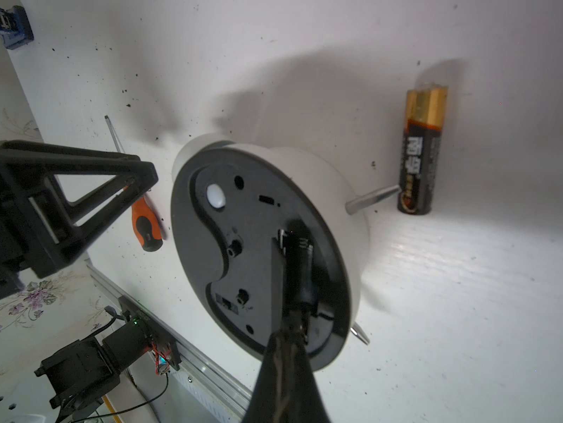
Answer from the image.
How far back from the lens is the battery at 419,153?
9.7 centimeters
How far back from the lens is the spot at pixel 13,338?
53.5 centimeters
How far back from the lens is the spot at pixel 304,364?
7.5 centimeters
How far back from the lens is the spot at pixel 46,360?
33.9 centimeters
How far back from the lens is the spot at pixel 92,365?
37.0 centimeters
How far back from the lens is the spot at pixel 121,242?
39.4 centimeters
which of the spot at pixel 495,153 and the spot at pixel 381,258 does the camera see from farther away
the spot at pixel 381,258
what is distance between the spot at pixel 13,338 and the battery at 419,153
85.0 centimeters
